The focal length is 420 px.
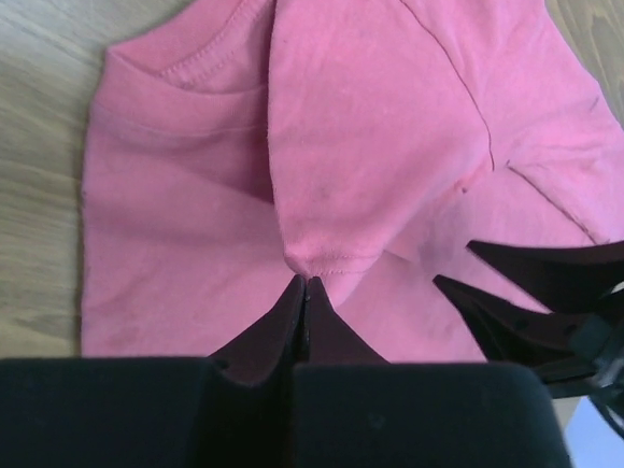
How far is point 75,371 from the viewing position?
0.034m

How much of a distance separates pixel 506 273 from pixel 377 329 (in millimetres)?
103

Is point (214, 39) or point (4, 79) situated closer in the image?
point (4, 79)

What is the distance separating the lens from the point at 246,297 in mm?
243

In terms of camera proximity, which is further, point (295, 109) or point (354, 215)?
point (354, 215)

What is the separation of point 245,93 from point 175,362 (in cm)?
18.7

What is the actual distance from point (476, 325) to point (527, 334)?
0.200 feet

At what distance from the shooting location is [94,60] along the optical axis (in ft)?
0.540

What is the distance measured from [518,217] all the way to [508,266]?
0.129 metres

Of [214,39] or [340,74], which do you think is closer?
[214,39]

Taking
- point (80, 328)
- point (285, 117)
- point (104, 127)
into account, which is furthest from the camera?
point (285, 117)

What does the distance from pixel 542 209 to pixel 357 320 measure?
0.808ft

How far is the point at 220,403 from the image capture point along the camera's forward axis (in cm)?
4.2

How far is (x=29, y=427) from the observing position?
31mm

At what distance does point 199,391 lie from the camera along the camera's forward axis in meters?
0.037

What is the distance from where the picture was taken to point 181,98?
0.187 meters

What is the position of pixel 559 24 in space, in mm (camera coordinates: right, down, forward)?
(204, -172, 336)

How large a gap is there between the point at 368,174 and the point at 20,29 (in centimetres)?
18.1

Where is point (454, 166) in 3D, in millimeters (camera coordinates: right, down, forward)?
(102, -49, 298)

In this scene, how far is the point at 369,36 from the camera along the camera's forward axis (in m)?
0.233

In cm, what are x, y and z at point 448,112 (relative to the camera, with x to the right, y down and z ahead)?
(9.3, -8.3, 28.4)

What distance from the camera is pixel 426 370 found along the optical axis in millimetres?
33

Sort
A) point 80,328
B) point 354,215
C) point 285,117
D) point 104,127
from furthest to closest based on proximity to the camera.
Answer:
point 354,215
point 285,117
point 80,328
point 104,127
